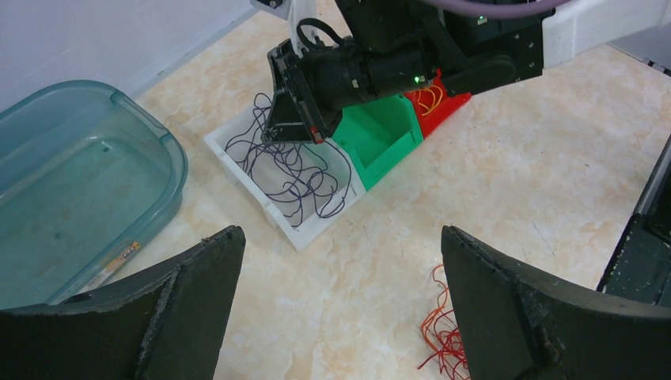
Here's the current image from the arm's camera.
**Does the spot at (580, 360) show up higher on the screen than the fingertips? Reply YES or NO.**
NO

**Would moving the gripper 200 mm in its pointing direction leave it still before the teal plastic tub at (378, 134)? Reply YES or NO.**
YES

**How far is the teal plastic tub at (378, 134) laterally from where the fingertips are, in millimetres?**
58 mm right

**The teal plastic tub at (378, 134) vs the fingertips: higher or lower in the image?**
higher

